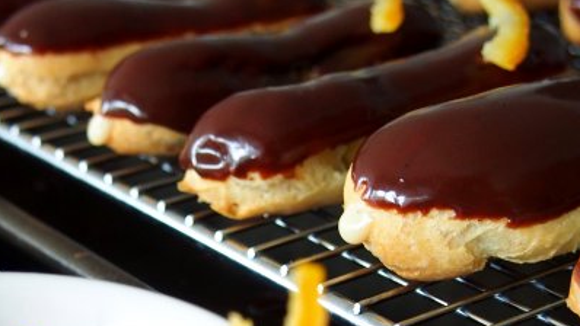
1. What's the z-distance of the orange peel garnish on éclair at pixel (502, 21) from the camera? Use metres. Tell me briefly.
Its depth is about 0.573 metres.
